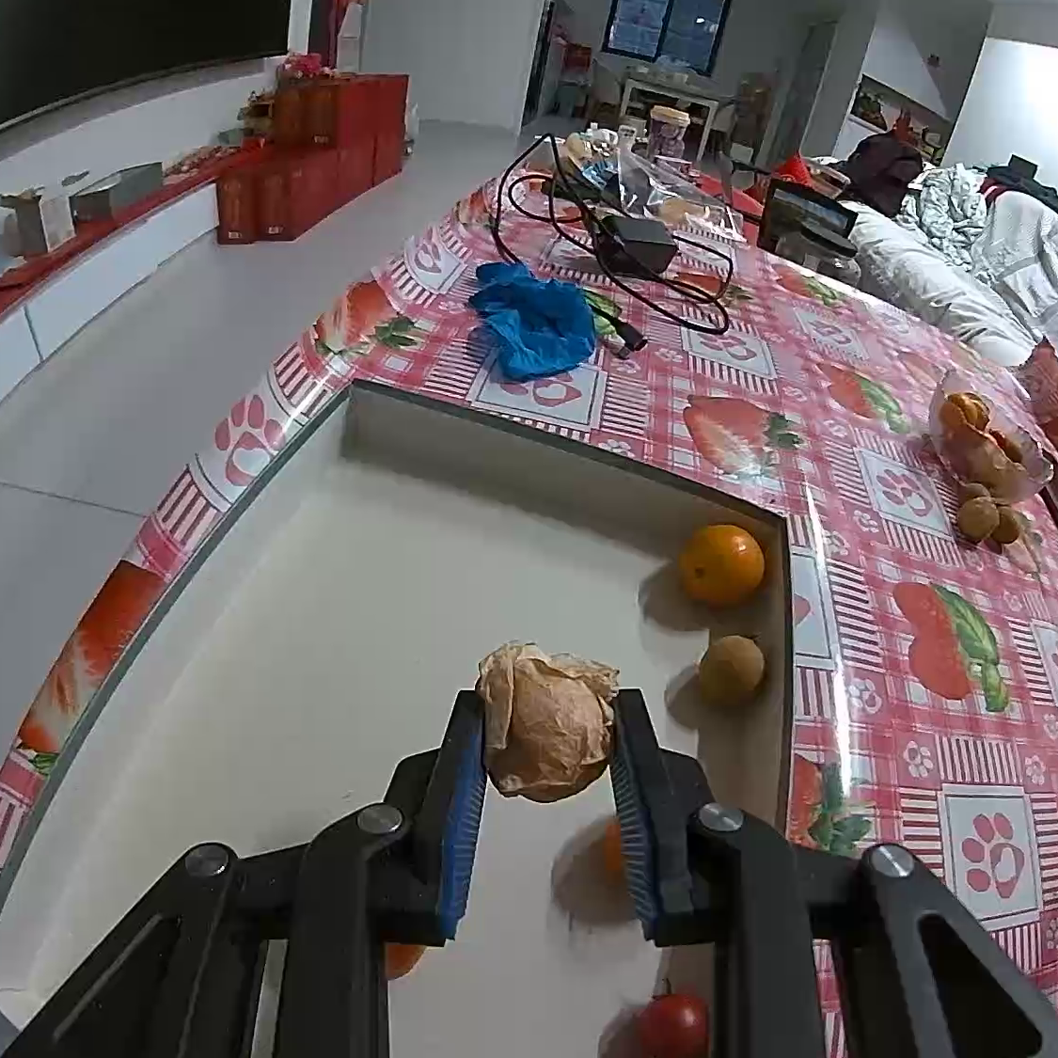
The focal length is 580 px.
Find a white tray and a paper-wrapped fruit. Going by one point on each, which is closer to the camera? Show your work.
White tray: pixel (417, 535), depth ≈ 23.6 cm
Paper-wrapped fruit: pixel (547, 704), depth ≈ 10.4 cm
Depths: 10.4 < 23.6
Closer: paper-wrapped fruit
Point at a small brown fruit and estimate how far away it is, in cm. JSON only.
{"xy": [730, 671], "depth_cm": 19.7}
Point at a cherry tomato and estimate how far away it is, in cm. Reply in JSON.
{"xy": [672, 1023], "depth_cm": 11.9}
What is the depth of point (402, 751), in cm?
17.8
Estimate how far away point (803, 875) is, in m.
0.065
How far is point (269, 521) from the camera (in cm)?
21.1
